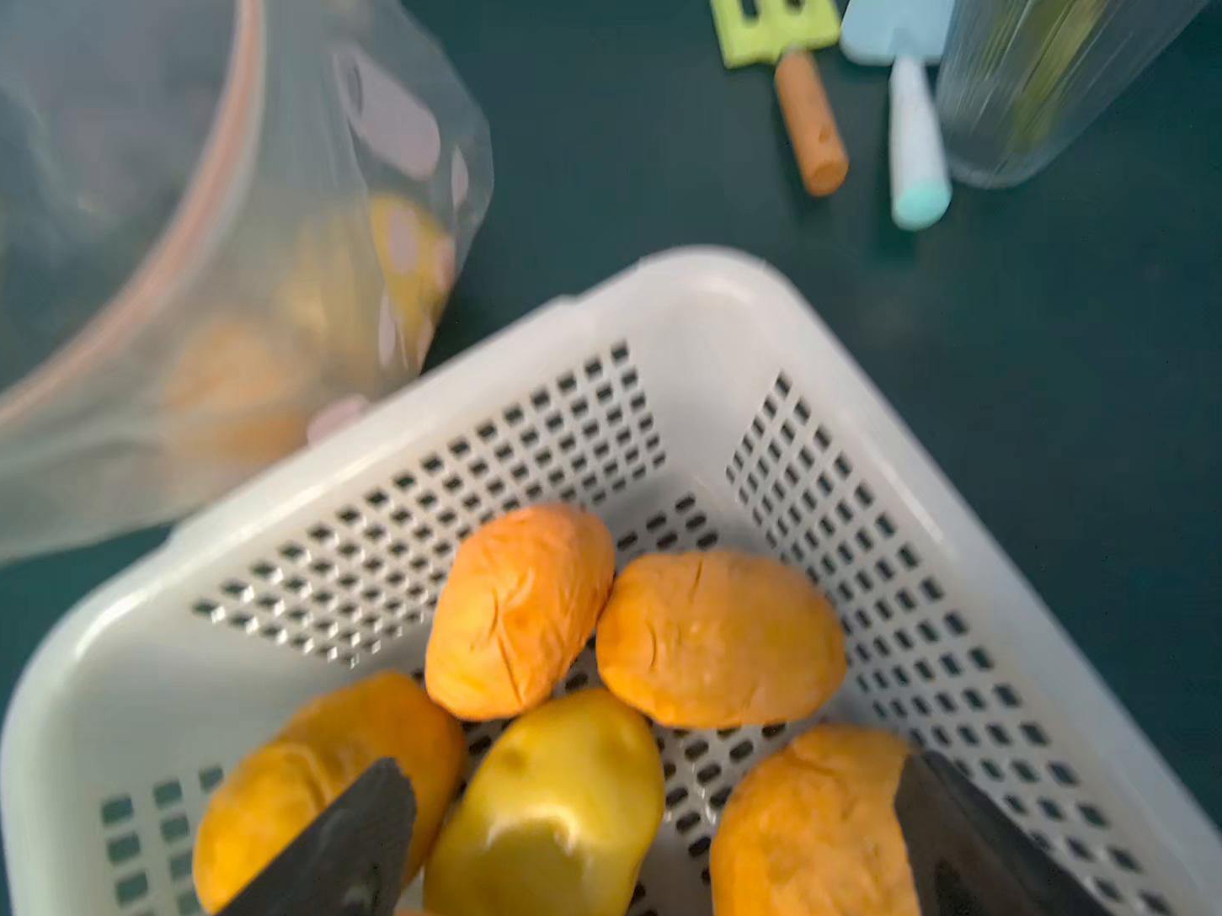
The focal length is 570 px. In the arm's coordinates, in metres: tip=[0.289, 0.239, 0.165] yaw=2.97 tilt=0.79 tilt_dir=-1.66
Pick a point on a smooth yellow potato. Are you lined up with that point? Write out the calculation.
Smooth yellow potato: pixel (551, 831)
Where the gripper would land, going straight down: (677, 731)
Offset right in the picture ≈ -0.041 m
Offset up in the picture ≈ -0.026 m
Picture right, in the arm's axes = (cos(yaw), sin(yaw)) = (cos(2.97), sin(2.97)) = (-0.985, 0.171)
Picture up, in the arm's axes = (-sin(yaw), cos(yaw)) = (-0.171, -0.985)
Move = offset right × picture right + offset up × picture up = -0.041 × (-0.985, 0.171) + (-0.026) × (-0.171, -0.985) = (0.045, 0.019) m
Target = tip + move = (0.289, 0.239) + (0.045, 0.019) = (0.334, 0.258) m
Distance to move = √(0.045² + 0.019²) = 0.049 m
Lined up (within 0.02 m)? 0.049 ≥ 0.02, so no
